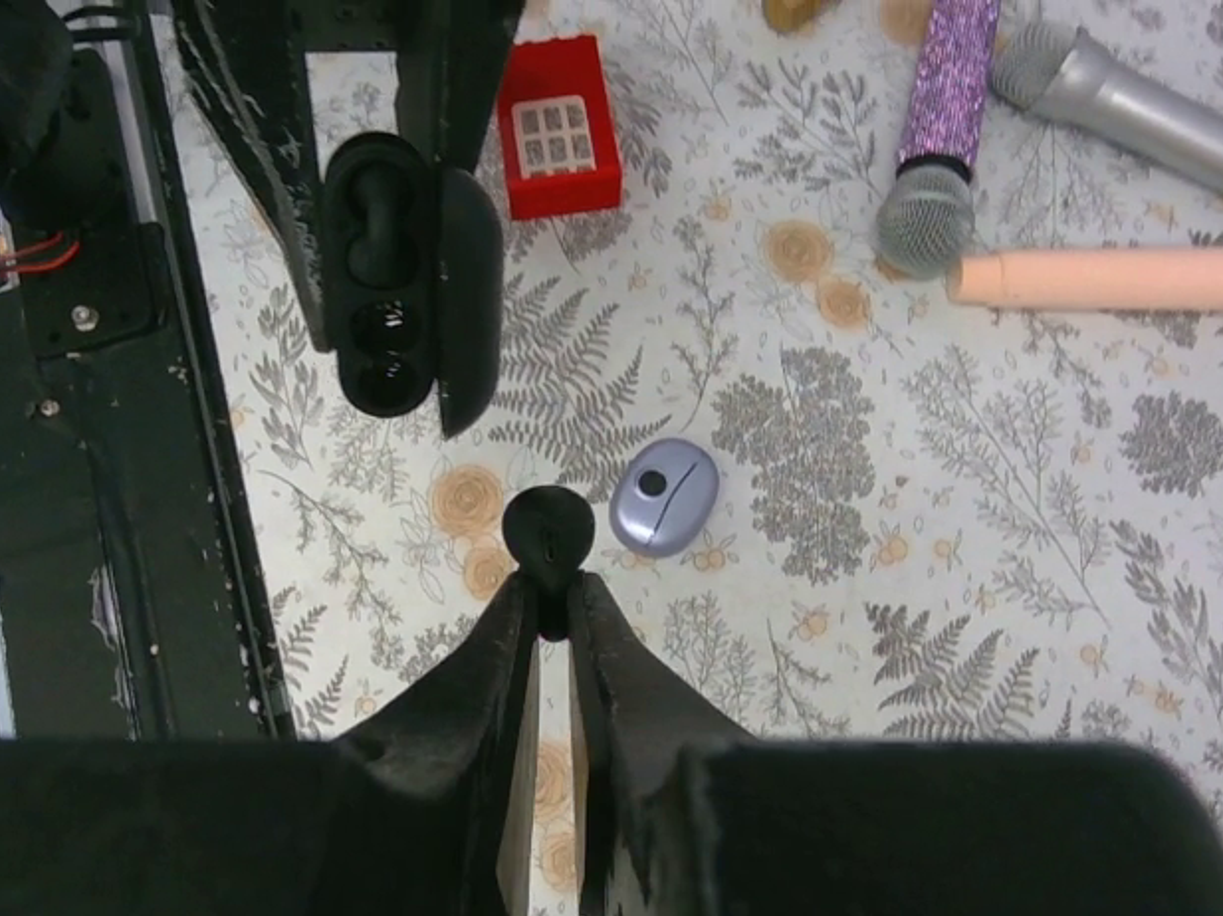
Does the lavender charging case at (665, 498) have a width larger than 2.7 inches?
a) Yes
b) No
b)
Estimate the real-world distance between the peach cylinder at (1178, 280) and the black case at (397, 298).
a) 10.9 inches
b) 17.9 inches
b)
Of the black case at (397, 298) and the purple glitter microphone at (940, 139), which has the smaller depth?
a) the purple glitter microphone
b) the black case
b)
